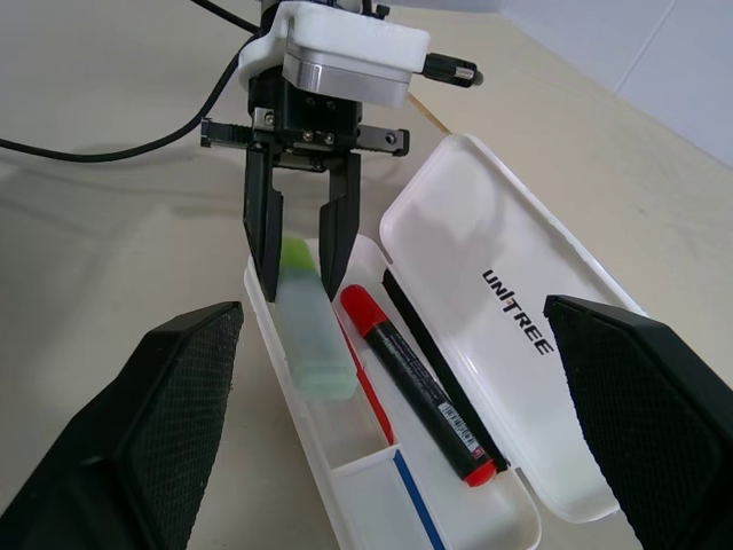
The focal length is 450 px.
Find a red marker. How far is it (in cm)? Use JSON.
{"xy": [474, 466], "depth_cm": 21.0}
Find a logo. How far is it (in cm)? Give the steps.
Position in the image: (510, 306)
Edges: (487, 270), (545, 354)
Span in pixels = sqrt((545 - 487)^2 + (354 - 270)^2) = 102 px
Actual span ≈ 5.2 cm
Depth = focal length * actual span / span in pixels = 450 * 5.2 / 102 = 22.9 cm
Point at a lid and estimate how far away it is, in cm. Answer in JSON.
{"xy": [479, 252], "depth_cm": 24.6}
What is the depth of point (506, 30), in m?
0.75
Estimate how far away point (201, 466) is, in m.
0.08
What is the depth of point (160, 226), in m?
0.28
